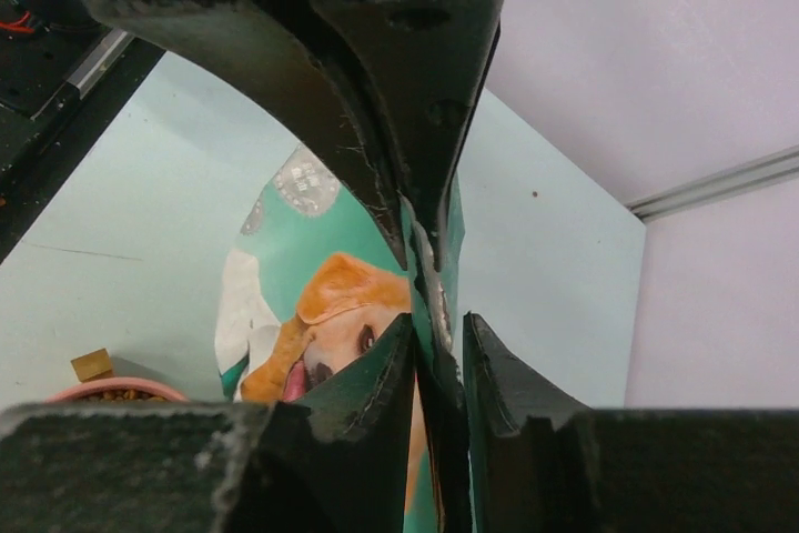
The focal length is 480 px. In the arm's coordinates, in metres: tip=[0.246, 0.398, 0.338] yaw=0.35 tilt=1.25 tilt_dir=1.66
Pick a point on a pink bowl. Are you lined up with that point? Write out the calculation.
Pink bowl: pixel (112, 383)
Going straight down, the gripper lands at: (319, 348)
Gap right in the picture ≈ -0.069 m
Gap up in the picture ≈ -0.013 m
Picture right, in the arm's axes = (cos(yaw), sin(yaw)) = (cos(0.35), sin(0.35)) = (0.939, 0.343)
Picture up, in the arm's axes = (-sin(yaw), cos(yaw)) = (-0.343, 0.939)
Move = gap right × picture right + gap up × picture up = -0.069 × (0.939, 0.343) + (-0.013) × (-0.343, 0.939) = (-0.060, -0.036) m
Goal = tip + move = (0.246, 0.398) + (-0.060, -0.036) = (0.186, 0.362) m
Length of the move = √((-0.060)² + (-0.036)²) = 0.070 m
Lined up (within 0.02 m)? 0.070 ≥ 0.02, so no
